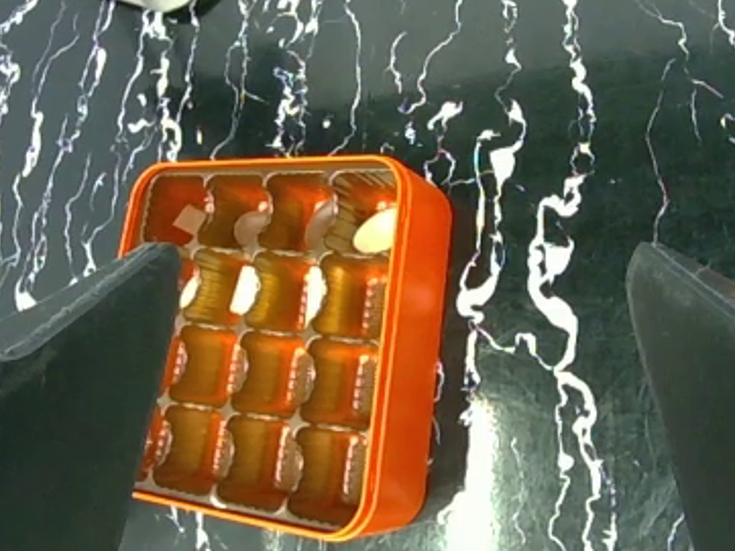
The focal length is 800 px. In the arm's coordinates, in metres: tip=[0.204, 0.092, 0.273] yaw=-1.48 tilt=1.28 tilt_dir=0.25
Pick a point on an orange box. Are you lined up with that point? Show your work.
Orange box: at (308, 255)
Where the gripper would land if it went straight down: (664, 385)
Gap right in the image ≈ -0.177 m
Gap up in the image ≈ 0.075 m
Image right, in the arm's axes = (cos(yaw), sin(yaw)) = (cos(-1.48), sin(-1.48)) = (0.091, -0.996)
Image up, in the arm's axes = (-sin(yaw), cos(yaw)) = (0.996, 0.091)
Move = gap right · image right + gap up · image up = -0.177 · (0.091, -0.996) + 0.075 · (0.996, 0.091) = (0.059, 0.183) m
Target = tip + move = (0.204, 0.092) + (0.059, 0.183) = (0.263, 0.275) m
Length of the move = √(0.059² + 0.183²) = 0.192 m
Lined up (within 0.02 m)? 0.192 ≥ 0.02, so no
